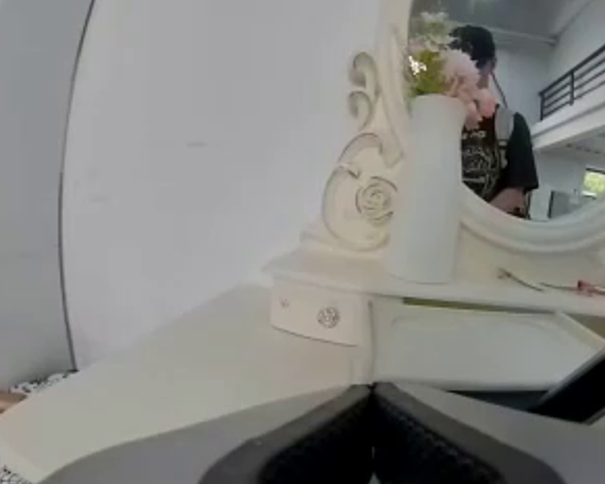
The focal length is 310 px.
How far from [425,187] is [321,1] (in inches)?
14.75

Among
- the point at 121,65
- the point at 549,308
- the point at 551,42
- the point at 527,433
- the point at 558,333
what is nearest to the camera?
the point at 527,433

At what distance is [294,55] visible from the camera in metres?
0.48

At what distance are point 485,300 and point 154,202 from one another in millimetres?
620

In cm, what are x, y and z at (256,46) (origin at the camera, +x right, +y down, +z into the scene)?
(-9.1, -34.1, 50.8)

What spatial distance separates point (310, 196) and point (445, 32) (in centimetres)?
30.5

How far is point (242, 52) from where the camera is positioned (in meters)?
0.52

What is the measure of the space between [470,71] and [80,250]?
2.962 feet

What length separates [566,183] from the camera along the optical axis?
39.6 cm

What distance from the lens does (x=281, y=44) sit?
48.9 centimetres

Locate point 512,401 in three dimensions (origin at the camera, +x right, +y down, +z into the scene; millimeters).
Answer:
(154, 125, 188)

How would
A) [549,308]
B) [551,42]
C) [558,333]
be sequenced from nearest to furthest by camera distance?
[558,333] < [549,308] < [551,42]

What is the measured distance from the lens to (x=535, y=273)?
39.6 cm

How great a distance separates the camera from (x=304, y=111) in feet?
1.60

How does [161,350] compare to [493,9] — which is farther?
[493,9]

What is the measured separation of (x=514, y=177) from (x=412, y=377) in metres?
0.41

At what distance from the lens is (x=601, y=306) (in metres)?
0.29

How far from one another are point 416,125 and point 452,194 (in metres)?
0.10

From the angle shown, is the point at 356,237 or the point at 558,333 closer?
the point at 558,333

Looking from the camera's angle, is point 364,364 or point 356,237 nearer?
point 364,364

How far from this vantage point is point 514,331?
26.3cm

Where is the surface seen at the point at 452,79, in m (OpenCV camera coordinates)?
(0.173, -0.198, 0.322)

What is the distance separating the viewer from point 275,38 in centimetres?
49.3
